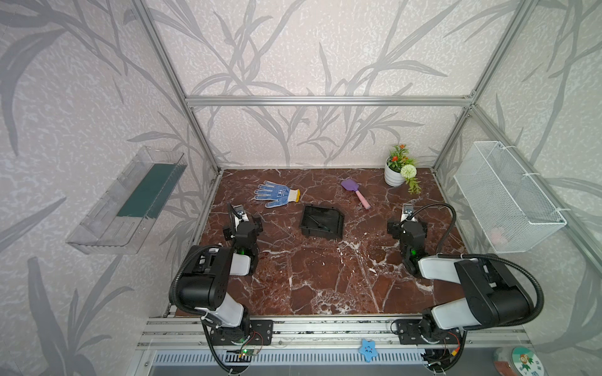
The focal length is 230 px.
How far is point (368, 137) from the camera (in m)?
1.147
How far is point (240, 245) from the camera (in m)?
0.730
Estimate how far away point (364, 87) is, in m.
0.948
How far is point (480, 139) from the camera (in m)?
0.959
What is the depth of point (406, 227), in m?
0.725
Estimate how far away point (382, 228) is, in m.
1.008
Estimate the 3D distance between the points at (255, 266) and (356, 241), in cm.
42.8
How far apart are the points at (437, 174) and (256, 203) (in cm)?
98.3
